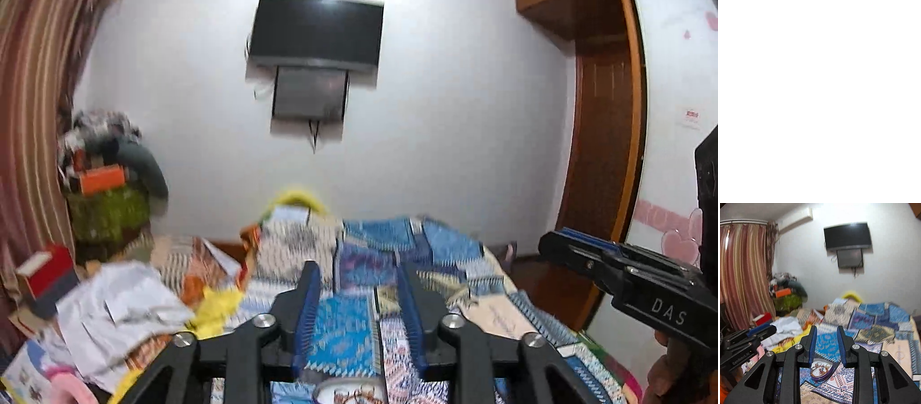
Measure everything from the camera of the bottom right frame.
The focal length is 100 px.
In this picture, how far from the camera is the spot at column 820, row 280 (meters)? Approximately 1.713m.
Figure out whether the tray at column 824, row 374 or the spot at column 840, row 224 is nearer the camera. Going with the tray at column 824, row 374.
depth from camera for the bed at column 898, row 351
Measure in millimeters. I'd estimate 286mm.
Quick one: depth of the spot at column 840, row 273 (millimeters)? It's 1504mm away.
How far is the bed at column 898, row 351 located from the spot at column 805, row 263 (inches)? I'd say 72.9in.
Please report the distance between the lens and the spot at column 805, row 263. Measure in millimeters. Looks like 1711mm.
